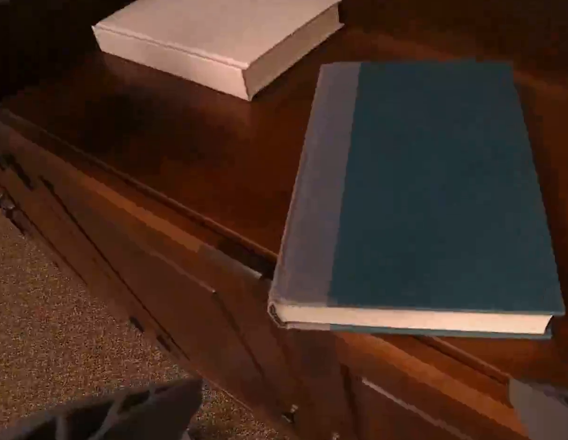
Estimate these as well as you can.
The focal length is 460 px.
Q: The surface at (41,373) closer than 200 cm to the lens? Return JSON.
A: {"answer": true}
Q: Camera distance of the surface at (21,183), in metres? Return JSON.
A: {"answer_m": 0.636}
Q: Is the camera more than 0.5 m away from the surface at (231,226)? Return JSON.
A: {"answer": false}
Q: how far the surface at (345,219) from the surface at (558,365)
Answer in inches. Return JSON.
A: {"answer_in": 6.0}
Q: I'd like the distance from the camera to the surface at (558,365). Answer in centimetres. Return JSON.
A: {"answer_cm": 22.6}
